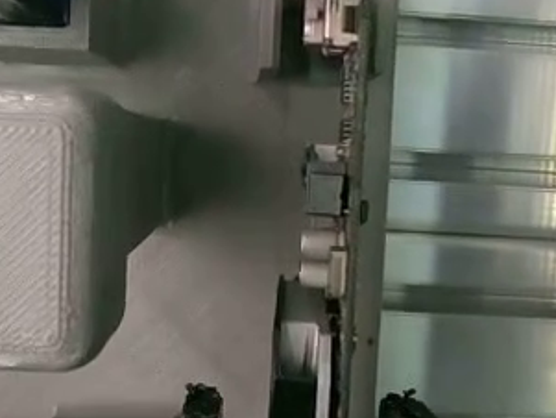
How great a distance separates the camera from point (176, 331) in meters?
0.21

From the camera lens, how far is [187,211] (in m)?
0.21

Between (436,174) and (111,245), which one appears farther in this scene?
(436,174)

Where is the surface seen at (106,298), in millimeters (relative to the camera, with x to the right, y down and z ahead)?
(-18, 9, 75)

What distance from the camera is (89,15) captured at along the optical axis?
0.17m

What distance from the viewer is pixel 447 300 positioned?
0.22m

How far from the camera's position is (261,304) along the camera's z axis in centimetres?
21.4

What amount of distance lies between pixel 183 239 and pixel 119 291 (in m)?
0.13

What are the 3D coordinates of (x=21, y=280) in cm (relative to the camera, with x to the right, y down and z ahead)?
(-2.4, 0.7, 6.9)

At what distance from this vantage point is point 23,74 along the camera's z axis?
8.04 inches

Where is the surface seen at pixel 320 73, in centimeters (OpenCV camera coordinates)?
(1.2, -3.9, 20.6)

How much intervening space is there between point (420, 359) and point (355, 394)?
2.3 centimetres

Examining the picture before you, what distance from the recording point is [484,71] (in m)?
0.21

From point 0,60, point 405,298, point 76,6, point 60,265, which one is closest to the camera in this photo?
point 60,265

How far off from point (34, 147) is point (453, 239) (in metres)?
0.17

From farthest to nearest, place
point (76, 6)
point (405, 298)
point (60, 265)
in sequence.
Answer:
point (405, 298) > point (76, 6) > point (60, 265)

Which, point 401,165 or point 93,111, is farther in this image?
point 401,165

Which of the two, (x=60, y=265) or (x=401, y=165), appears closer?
(x=60, y=265)

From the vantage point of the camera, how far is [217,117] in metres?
0.21

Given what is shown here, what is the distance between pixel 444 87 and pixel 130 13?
9.3cm

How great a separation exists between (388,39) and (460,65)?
24 mm

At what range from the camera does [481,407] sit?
22.3cm
